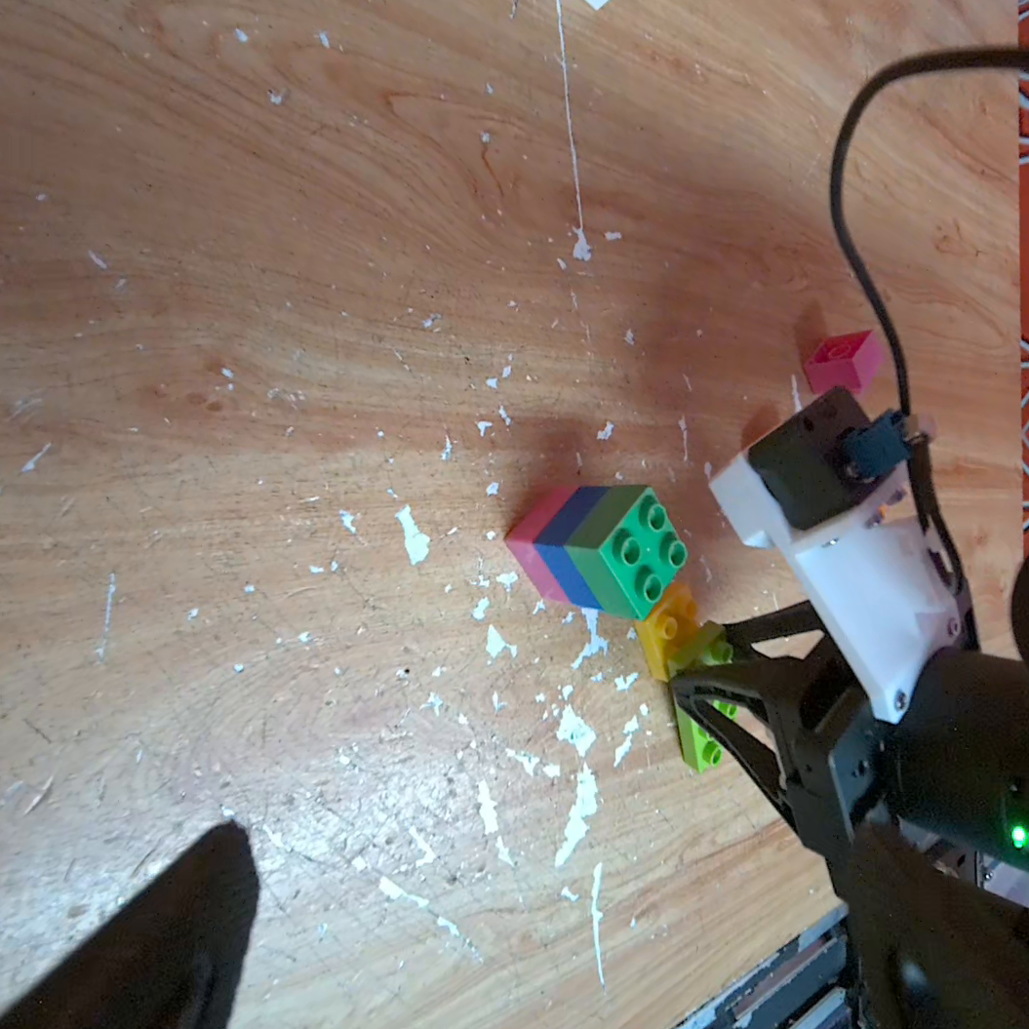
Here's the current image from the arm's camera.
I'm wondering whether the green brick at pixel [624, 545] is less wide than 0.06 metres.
Yep.
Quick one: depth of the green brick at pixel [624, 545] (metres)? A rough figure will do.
0.22 metres.
